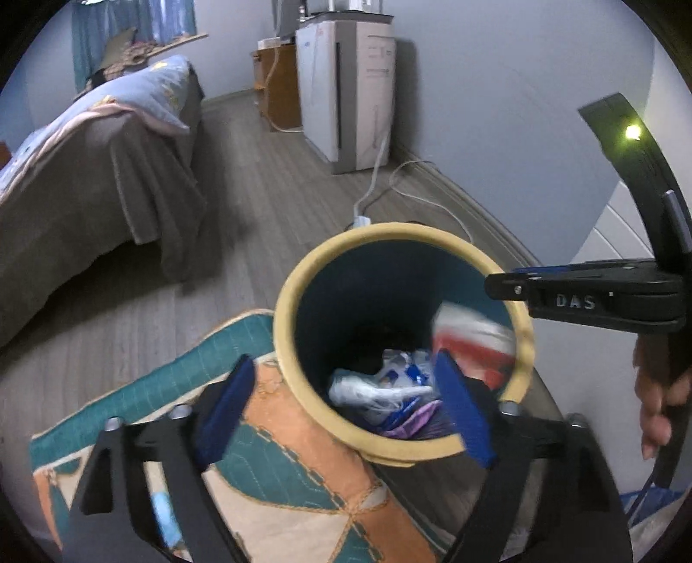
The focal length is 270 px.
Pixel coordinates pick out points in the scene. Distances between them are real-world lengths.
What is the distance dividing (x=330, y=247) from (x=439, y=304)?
0.18 m

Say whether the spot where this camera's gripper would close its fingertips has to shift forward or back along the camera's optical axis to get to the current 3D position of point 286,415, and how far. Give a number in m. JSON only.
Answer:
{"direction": "forward", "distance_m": 0.076}

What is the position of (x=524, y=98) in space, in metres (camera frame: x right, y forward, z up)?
(0.396, 0.382, 0.417)

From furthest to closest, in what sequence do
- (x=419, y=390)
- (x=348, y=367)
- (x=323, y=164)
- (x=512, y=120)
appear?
(x=323, y=164), (x=512, y=120), (x=348, y=367), (x=419, y=390)

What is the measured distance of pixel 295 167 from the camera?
3.124ft

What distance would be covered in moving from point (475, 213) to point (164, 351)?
0.89 meters

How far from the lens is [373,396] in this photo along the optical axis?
34.8 centimetres

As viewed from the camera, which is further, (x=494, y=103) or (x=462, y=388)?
(x=494, y=103)

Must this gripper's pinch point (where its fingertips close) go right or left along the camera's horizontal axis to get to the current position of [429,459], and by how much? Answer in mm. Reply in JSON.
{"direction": "right", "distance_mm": 62}

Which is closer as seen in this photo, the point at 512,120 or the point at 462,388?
the point at 462,388

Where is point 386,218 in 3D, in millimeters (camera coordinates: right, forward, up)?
(113, 746, 196)

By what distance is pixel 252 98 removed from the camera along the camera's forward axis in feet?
6.52

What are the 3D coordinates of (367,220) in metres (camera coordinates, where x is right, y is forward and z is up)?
(0.051, 0.632, 0.158)

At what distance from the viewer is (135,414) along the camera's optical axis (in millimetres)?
188

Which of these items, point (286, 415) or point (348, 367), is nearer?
point (286, 415)

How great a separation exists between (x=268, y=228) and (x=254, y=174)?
36.8 centimetres

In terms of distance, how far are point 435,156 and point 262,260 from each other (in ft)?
2.07

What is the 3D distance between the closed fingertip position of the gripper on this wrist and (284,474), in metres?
0.14

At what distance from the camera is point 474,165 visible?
63.6 centimetres

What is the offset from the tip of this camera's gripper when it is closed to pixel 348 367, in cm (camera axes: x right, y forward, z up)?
(0.3, 28.1, -9.3)

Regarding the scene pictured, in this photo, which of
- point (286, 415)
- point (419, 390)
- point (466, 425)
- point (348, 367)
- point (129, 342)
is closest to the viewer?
point (466, 425)

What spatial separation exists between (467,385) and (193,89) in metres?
1.84

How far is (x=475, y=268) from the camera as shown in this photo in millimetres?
291

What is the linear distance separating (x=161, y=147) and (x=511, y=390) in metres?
0.80

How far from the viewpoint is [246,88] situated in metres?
2.13

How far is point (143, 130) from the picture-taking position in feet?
1.28

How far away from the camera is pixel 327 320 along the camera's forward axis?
0.35 meters
